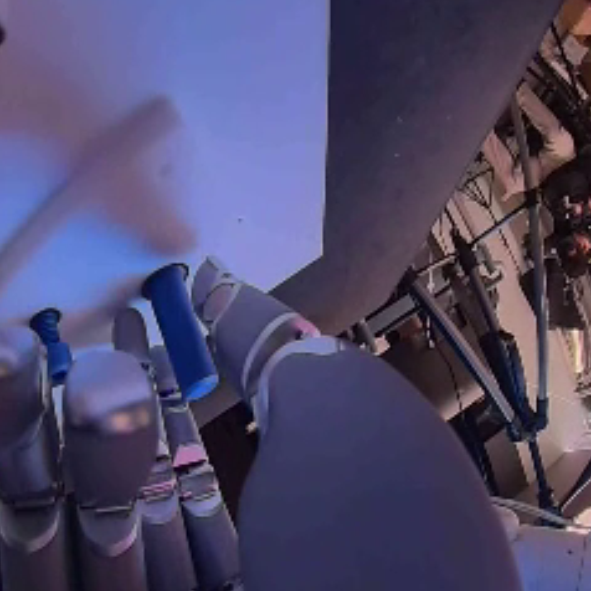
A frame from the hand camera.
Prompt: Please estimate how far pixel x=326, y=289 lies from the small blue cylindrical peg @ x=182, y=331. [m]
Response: roughly 0.224 metres

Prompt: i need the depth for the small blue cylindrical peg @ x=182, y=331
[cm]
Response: About 12.1 centimetres.

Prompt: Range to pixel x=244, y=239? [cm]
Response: It's 16.8 centimetres away.

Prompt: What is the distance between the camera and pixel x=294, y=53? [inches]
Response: Maybe 3.9 inches.

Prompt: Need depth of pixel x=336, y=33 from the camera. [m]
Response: It's about 0.100 metres away.

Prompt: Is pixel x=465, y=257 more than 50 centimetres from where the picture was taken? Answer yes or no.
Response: yes

